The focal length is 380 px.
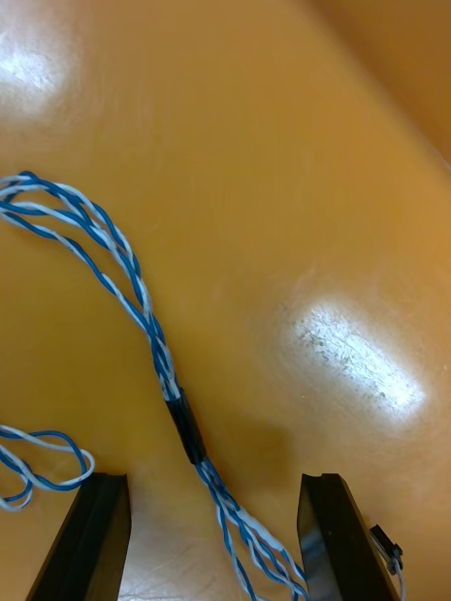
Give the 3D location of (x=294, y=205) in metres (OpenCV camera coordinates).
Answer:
(0.018, -0.025, 0.101)

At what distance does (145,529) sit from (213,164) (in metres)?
0.102

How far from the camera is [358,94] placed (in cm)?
9.9

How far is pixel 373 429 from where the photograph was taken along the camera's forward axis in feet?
0.383

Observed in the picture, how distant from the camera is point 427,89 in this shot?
94mm

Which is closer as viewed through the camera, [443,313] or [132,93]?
[132,93]

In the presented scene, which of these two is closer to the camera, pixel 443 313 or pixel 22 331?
pixel 22 331

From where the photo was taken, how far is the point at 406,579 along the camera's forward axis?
13.0 centimetres

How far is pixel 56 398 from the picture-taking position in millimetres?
97

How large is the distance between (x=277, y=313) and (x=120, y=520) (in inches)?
2.58

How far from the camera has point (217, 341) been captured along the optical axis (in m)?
0.102

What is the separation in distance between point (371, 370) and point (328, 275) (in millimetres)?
32

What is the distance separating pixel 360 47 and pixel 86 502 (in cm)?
12.8

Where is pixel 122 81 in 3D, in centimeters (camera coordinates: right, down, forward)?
(-2.4, -5.1, 8.8)

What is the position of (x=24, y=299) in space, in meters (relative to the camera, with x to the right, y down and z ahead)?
(-0.049, 0.000, 0.091)

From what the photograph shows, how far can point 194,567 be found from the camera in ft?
0.371

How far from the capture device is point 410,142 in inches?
4.09

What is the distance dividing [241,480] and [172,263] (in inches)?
2.59

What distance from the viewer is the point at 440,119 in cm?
9.8

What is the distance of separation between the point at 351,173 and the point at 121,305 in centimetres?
7.0

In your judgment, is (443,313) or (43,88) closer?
(43,88)
